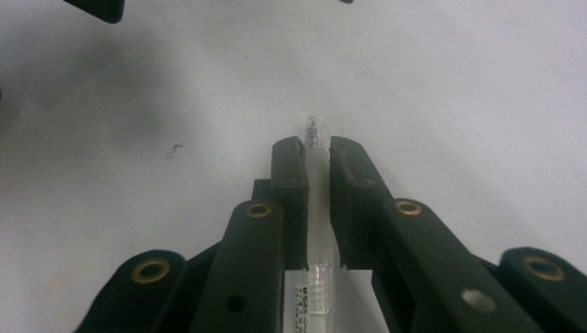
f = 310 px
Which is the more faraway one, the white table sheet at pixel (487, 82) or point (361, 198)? white table sheet at pixel (487, 82)
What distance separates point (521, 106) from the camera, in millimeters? 130
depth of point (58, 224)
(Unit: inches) 4.2
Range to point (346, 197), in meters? 0.080
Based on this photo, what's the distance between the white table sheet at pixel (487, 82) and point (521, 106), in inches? 0.7
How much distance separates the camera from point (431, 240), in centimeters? 6.2
